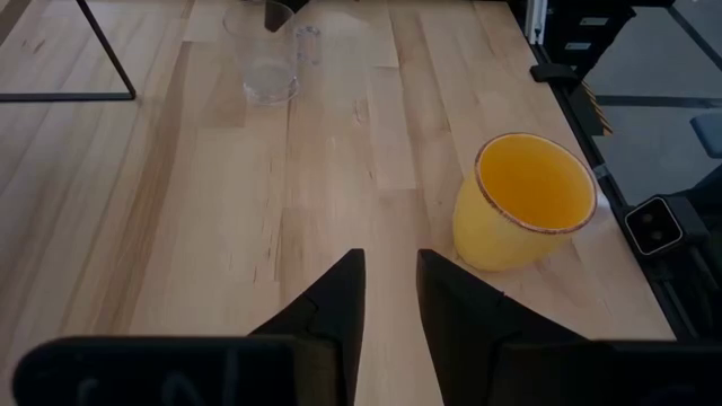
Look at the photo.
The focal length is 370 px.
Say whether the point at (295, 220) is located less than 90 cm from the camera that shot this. yes
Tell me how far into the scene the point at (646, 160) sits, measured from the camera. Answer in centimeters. 161.4
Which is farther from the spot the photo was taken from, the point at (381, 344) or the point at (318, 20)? point at (318, 20)
